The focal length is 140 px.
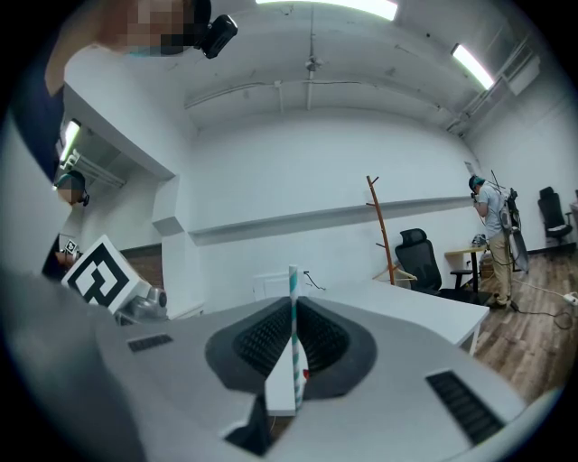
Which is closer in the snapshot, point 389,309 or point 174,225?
point 389,309

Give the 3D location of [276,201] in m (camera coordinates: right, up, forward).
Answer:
(-0.141, 0.273, 1.300)

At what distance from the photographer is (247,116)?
1588 mm

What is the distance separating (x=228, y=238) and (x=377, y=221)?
1656 mm

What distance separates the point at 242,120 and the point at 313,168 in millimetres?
1316

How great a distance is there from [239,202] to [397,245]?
67.15 inches

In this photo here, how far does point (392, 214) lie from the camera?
141.9 centimetres

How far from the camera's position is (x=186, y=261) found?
1193 mm

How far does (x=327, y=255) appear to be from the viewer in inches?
52.73

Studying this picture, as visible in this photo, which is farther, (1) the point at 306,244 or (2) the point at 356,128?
(2) the point at 356,128

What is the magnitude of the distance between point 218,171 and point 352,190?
1.510 metres

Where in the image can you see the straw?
(293, 329)

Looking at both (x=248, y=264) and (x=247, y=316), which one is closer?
(x=247, y=316)

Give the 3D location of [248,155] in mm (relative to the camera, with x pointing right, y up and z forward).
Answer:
(-494, 861, 1429)

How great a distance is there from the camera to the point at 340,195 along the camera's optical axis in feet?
4.276

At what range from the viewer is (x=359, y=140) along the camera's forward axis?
1458 millimetres

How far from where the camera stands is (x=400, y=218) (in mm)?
1408

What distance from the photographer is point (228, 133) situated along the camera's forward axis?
1.531 m
